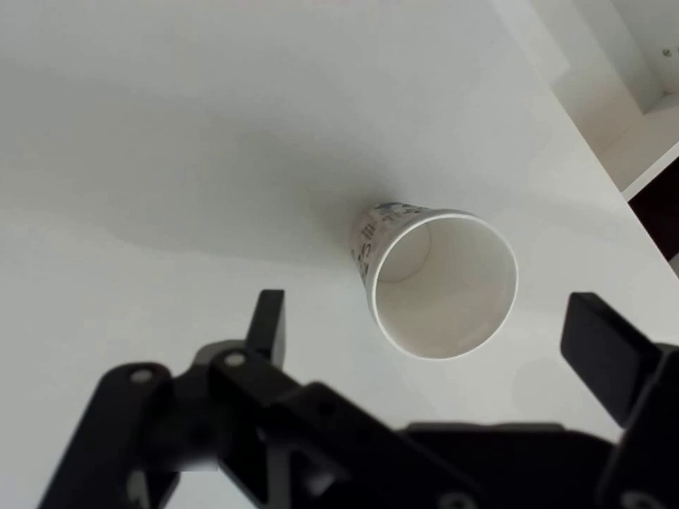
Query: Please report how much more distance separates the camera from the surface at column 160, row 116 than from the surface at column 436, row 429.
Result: Roughly 0.260 meters farther from the camera.
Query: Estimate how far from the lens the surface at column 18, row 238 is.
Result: Close to 0.362 meters.
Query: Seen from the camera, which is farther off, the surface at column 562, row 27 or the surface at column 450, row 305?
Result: The surface at column 562, row 27, I'd say.
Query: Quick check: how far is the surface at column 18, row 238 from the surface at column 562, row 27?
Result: It's about 0.540 meters.
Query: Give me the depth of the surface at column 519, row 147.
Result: 0.410 meters or so.
